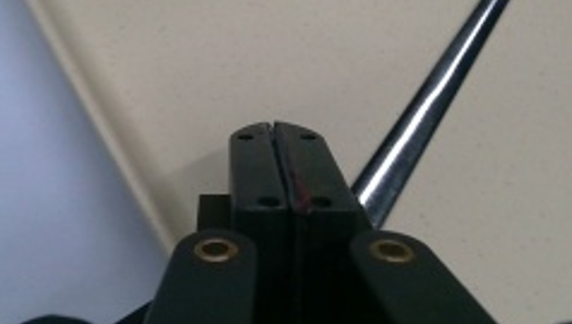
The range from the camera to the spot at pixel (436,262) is 0.073 meters.
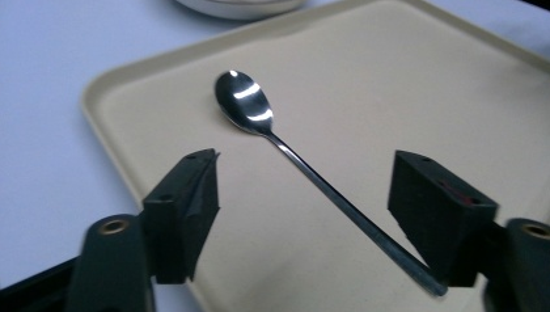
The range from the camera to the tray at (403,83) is 0.254 meters.
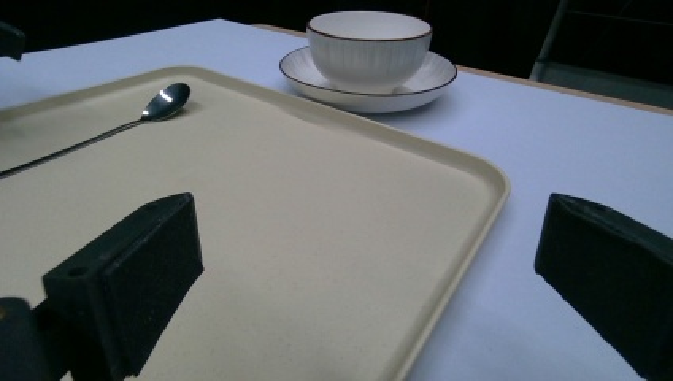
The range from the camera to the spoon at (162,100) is 0.305 meters.
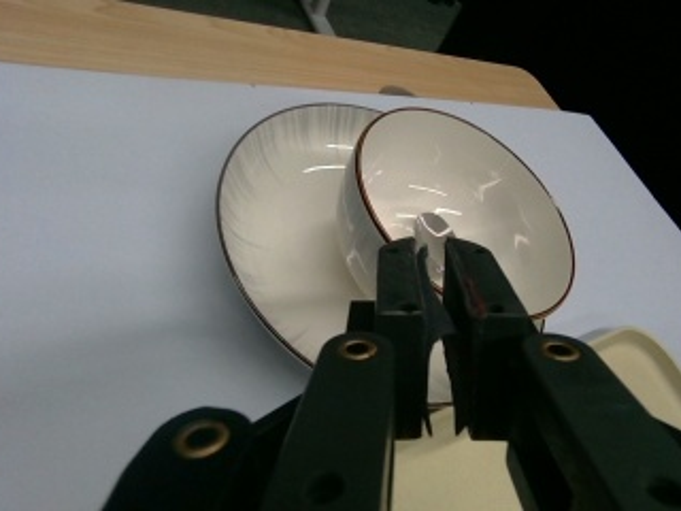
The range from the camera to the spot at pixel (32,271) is 0.195 meters.
